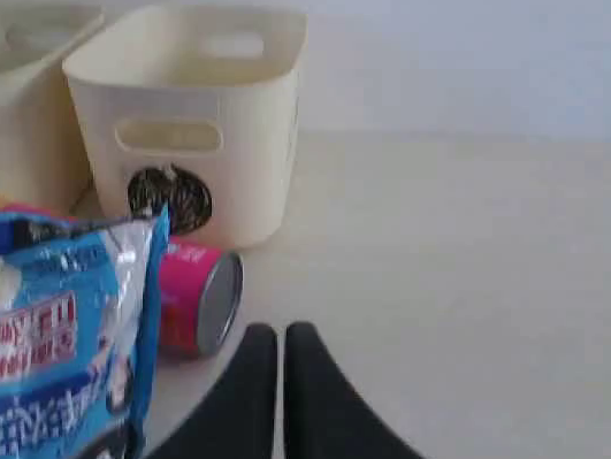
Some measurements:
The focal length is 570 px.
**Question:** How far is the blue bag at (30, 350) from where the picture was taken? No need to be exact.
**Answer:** 0.24 m

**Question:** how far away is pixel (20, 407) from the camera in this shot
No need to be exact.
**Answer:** 0.23 m

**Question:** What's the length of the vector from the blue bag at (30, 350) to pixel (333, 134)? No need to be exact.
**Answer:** 0.51 m

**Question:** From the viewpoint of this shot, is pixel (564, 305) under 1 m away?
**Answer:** yes

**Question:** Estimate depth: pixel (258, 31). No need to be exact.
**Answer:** 0.59 m

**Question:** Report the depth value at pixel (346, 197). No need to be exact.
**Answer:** 0.56 m

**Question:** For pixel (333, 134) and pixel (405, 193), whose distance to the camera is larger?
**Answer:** pixel (333, 134)

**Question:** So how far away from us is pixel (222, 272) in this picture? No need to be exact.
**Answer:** 0.36 m

